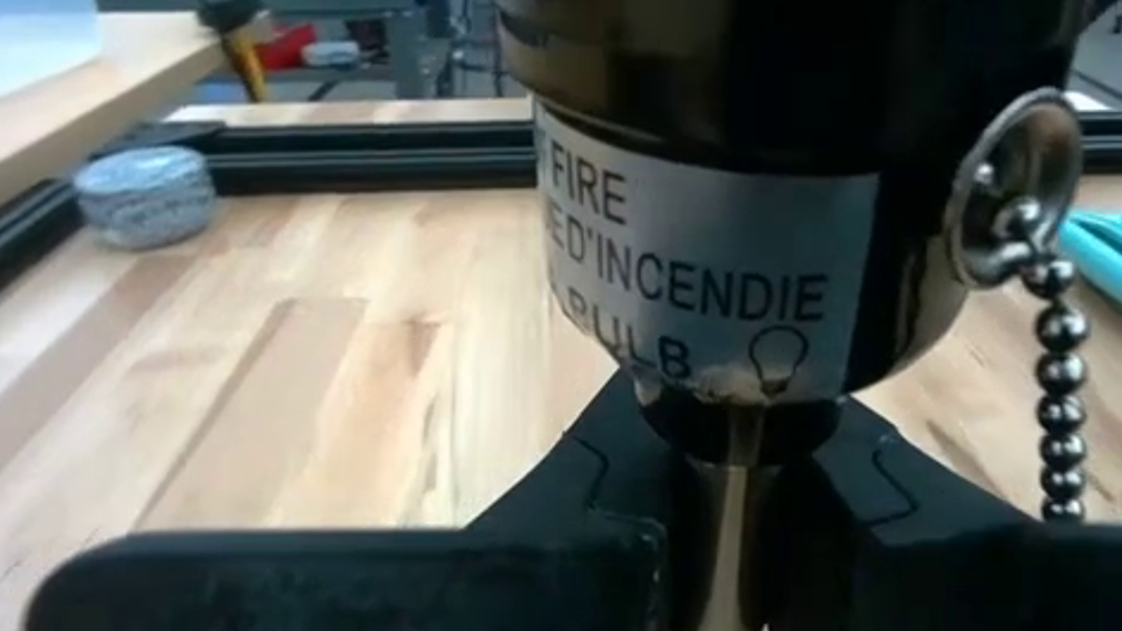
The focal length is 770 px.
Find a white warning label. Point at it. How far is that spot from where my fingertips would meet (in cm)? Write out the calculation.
Where the fingertips would meet: pixel (718, 374), depth ≈ 11.0 cm
White warning label: pixel (706, 258), depth ≈ 6.1 cm
Forward = object depth − fingertip depth = 6.1 − 11.0 = -4.9 cm
Right of the fingertips ≈ -0.5 cm
Down from the fingertips ≈ -1.8 cm
Total distance = √(forward² + right² + down²) = √((-4.9)² + (-0.5)² + (-1.8)²) = 5.2 cm
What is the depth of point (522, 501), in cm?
6.2
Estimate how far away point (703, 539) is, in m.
0.075
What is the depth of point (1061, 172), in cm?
6.1
